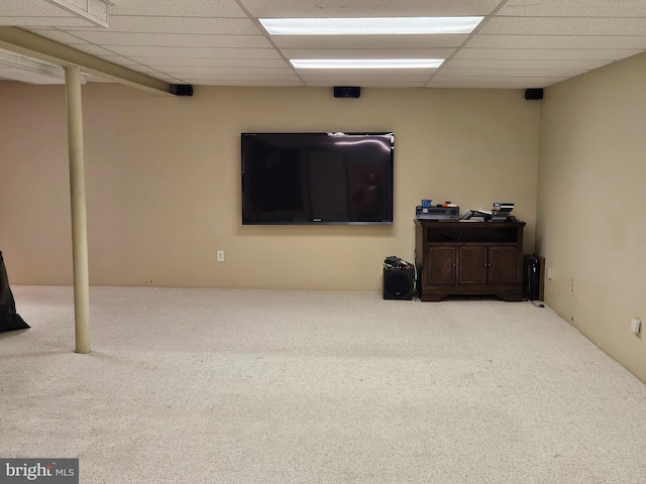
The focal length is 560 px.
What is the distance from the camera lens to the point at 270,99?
6.30m

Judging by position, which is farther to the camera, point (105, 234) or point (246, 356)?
point (105, 234)

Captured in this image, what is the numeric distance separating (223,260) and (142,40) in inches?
126

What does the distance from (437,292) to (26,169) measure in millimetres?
4888

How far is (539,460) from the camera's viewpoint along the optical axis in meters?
2.77

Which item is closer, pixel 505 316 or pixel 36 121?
pixel 505 316

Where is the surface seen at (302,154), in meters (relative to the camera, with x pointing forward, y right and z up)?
(6.25, -0.23, 0.97)

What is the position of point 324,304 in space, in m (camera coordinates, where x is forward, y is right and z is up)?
(5.88, 0.02, -0.65)

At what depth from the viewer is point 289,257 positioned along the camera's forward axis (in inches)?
255

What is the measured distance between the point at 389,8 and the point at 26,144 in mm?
5204

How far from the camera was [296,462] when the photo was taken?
2762 millimetres

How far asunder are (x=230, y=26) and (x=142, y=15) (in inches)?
19.9

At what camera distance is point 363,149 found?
20.4 ft

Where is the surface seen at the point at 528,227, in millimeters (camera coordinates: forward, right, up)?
(6273, 2284, 163)

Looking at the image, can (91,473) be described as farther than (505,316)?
No

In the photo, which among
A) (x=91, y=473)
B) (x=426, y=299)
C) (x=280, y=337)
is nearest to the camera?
(x=91, y=473)

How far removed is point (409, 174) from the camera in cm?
630

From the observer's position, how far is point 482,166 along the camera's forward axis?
6.26m

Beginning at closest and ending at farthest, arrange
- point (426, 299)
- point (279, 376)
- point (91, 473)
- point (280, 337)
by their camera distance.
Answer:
point (91, 473) → point (279, 376) → point (280, 337) → point (426, 299)

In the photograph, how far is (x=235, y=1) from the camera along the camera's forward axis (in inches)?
111

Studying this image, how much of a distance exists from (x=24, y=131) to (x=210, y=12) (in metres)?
4.47

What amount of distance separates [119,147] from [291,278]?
2.47 metres

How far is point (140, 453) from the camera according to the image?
9.35 ft
